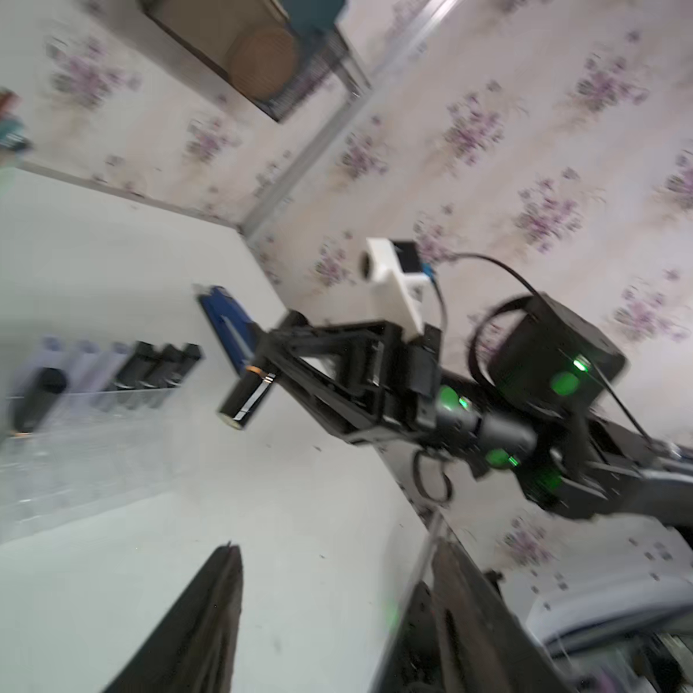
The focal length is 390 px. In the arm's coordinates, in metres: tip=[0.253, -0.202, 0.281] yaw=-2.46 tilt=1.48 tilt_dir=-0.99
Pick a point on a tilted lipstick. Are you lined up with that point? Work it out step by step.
Tilted lipstick: pixel (245, 397)
Where the gripper would land, going straight down: below the picture
Offset right in the picture ≈ 0.009 m
Offset up in the picture ≈ 0.130 m
Picture right, in the arm's axes = (cos(yaw), sin(yaw)) = (cos(-2.46), sin(-2.46)) = (-0.777, -0.630)
Picture up, in the arm's axes = (-sin(yaw), cos(yaw)) = (0.630, -0.777)
Move = offset right × picture right + offset up × picture up = 0.009 × (-0.777, -0.630) + 0.130 × (0.630, -0.777) = (0.075, -0.107) m
New position = tip + move = (0.253, -0.202) + (0.075, -0.107) = (0.328, -0.309) m
Distance to move = √(0.075² + (-0.107)²) = 0.131 m
Lined up (within 0.02 m)? 0.131 ≥ 0.02, so no
